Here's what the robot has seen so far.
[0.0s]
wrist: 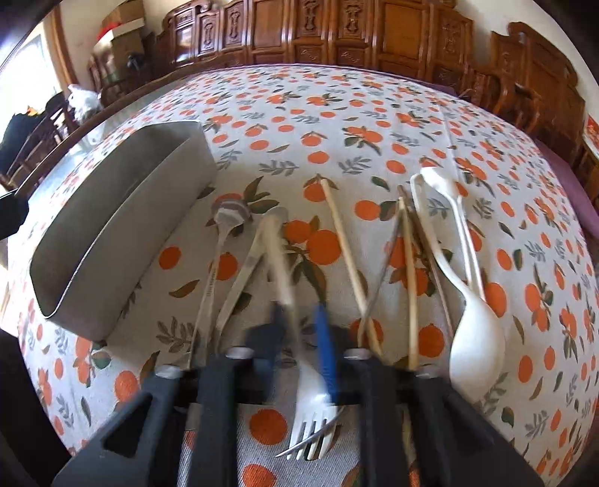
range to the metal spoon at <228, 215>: 168 millimeters
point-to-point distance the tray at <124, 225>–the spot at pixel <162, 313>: 66 millimeters
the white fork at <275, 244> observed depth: 156 millimeters
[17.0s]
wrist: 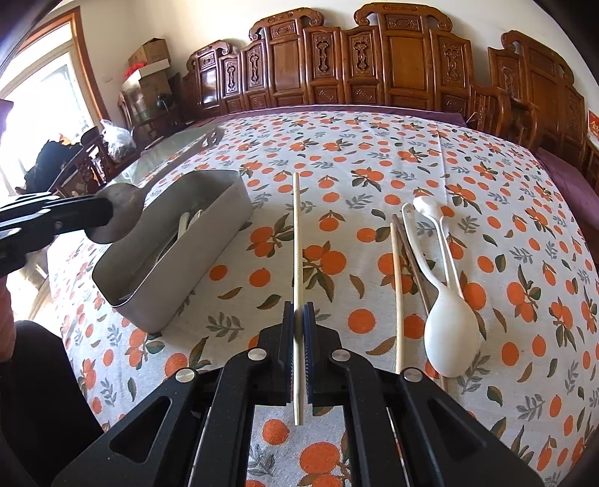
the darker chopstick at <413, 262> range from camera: 191 millimeters
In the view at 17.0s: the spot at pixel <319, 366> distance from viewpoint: 77 millimeters
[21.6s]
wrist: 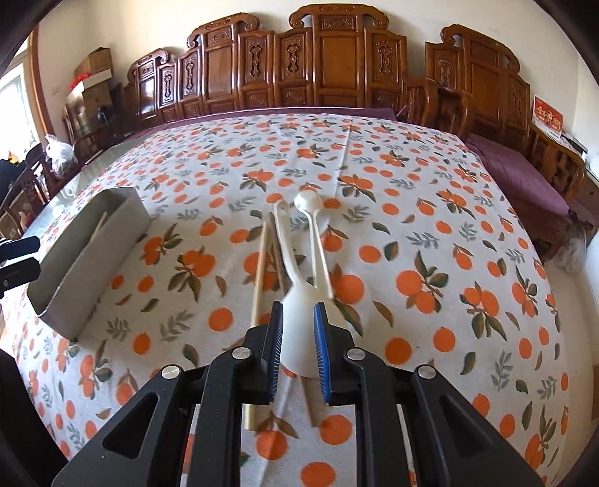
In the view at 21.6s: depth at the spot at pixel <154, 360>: 147 millimeters
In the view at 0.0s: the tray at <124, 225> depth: 122 millimeters
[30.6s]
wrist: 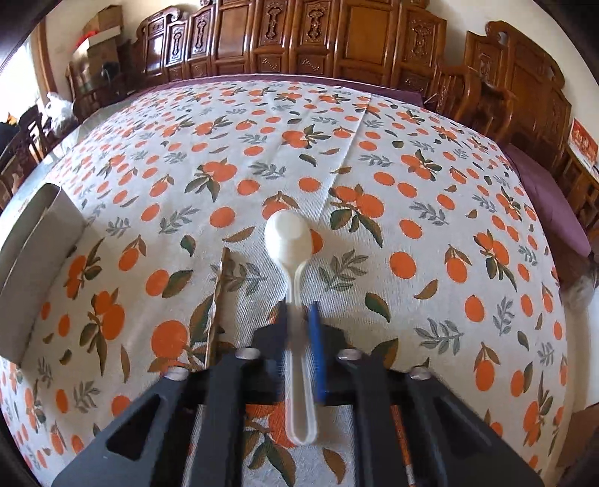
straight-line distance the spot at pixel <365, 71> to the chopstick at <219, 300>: 1111 millimeters
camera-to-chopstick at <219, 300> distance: 135 millimeters
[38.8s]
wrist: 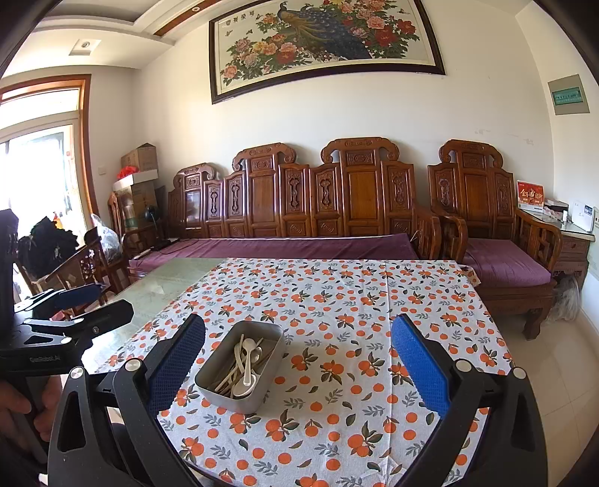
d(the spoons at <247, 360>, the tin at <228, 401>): 117 millimeters
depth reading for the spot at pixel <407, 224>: 1360 millimeters
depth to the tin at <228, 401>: 316 millimeters
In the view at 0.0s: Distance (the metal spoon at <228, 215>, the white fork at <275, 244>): 45 millimeters
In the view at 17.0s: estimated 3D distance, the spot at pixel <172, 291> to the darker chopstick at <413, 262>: 226 millimeters
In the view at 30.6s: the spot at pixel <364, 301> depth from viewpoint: 135 millimeters
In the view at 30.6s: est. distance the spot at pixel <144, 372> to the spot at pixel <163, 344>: 24 millimeters
